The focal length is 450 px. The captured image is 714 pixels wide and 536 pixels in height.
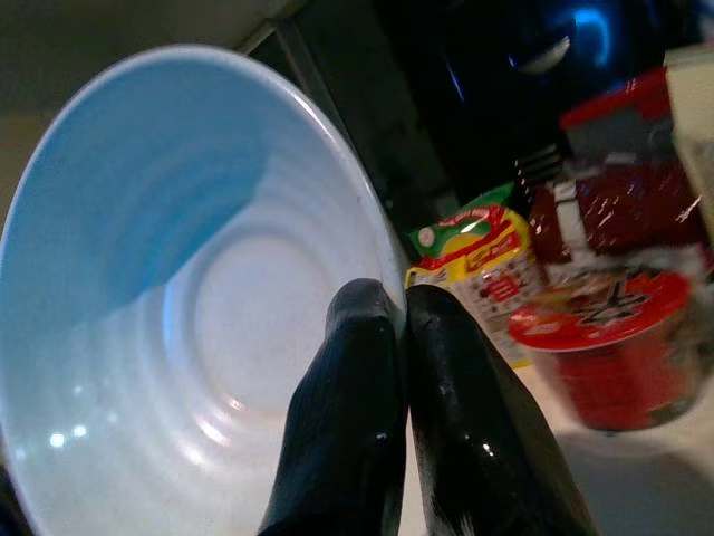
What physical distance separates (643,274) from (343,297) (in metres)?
0.351

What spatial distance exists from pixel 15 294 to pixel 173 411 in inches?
2.66

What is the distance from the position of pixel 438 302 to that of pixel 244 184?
0.086 metres

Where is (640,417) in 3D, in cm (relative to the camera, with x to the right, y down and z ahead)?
(19.5, 10.6, 31.0)

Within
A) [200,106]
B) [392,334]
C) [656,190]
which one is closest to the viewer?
[392,334]

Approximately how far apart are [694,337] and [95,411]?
0.351 meters

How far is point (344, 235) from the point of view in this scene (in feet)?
0.403

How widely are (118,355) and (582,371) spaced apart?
0.288 meters

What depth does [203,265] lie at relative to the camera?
16.5cm

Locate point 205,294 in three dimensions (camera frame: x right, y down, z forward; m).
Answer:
(-0.056, 0.012, 0.166)

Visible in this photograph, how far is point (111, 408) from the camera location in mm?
166

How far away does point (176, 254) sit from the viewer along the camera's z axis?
16.6cm

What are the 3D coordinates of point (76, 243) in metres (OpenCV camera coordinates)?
(-0.100, -0.007, 0.160)

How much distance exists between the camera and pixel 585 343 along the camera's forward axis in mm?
311

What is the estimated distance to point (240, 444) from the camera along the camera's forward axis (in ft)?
0.507

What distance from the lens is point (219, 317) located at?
0.535 feet

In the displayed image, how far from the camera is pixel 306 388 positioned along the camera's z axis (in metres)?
0.066

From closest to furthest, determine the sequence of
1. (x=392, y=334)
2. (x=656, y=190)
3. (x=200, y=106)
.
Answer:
1. (x=392, y=334)
2. (x=200, y=106)
3. (x=656, y=190)

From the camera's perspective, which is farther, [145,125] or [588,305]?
[588,305]

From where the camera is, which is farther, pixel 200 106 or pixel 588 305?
pixel 588 305

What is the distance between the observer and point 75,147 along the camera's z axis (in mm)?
140

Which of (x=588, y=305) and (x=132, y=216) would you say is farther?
(x=588, y=305)

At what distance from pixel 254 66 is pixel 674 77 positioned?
0.300m
